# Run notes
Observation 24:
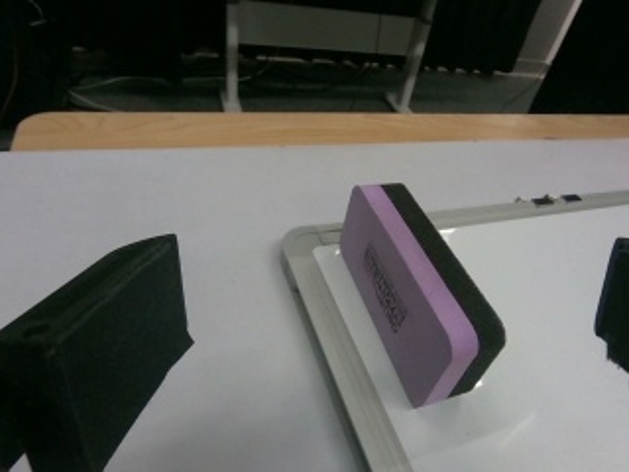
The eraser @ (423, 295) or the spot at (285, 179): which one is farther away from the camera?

The spot at (285, 179).

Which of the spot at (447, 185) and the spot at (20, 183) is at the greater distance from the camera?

The spot at (447, 185).

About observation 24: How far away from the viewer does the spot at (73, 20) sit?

160.1 centimeters.

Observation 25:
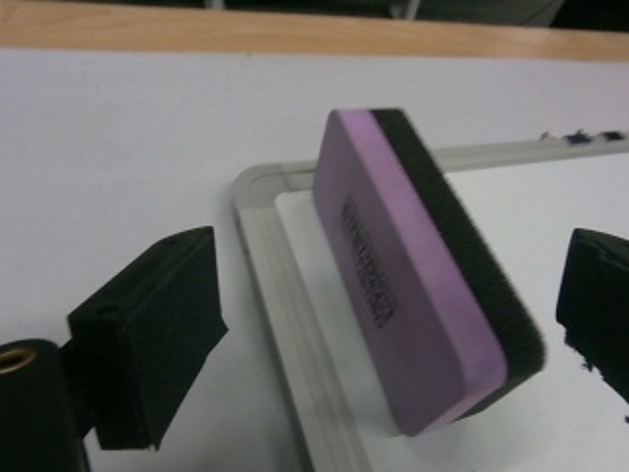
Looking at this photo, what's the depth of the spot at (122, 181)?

19.6 centimeters.

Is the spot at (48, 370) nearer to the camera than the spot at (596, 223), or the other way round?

The spot at (48, 370).

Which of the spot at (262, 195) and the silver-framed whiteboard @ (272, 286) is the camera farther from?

The spot at (262, 195).

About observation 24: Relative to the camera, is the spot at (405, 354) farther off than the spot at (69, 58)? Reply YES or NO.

NO.

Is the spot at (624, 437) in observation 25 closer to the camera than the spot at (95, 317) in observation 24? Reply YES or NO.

NO.

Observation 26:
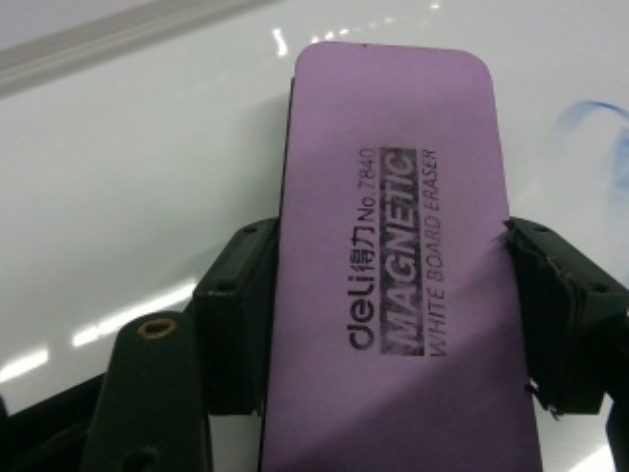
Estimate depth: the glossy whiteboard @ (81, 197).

12.6 centimeters.

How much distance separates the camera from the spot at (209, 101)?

13.7 centimeters.

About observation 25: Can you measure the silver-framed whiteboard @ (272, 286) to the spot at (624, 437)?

14.1 centimeters.

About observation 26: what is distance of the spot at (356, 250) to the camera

8.1 centimeters.

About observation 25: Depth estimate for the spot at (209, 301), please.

9.8 centimeters.

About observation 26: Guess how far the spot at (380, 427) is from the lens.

7.1 centimeters.

